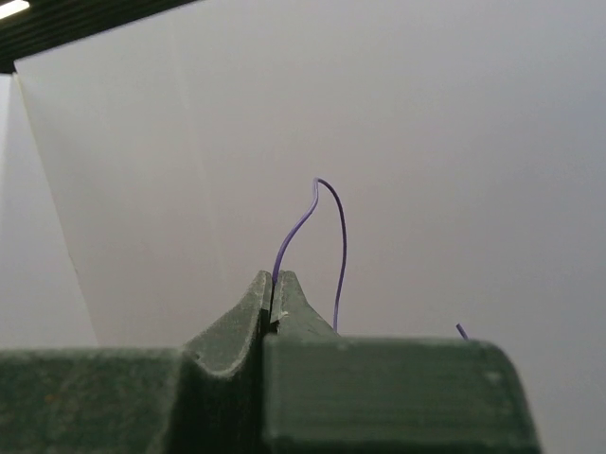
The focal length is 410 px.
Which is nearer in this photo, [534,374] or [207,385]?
[207,385]

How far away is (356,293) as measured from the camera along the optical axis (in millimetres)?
731

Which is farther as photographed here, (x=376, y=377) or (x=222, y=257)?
(x=222, y=257)

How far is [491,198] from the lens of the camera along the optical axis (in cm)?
62.0

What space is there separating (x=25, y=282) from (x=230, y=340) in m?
0.926

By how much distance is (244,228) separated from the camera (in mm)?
770

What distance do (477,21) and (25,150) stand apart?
867mm

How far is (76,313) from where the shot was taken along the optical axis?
92.1 cm

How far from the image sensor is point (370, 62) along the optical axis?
0.624m

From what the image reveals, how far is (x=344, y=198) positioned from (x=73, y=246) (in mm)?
637

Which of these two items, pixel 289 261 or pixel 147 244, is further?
pixel 147 244

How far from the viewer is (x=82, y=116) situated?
0.812 metres

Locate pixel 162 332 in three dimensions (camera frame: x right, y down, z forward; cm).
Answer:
(-31.4, 23.6, 90.7)

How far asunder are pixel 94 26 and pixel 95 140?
9.769 feet

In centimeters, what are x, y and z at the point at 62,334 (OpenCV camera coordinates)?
(-52.9, 23.7, 88.6)

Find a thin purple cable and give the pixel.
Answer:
[346, 251]

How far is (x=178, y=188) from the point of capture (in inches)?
31.13

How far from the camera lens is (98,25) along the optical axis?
315.8 cm
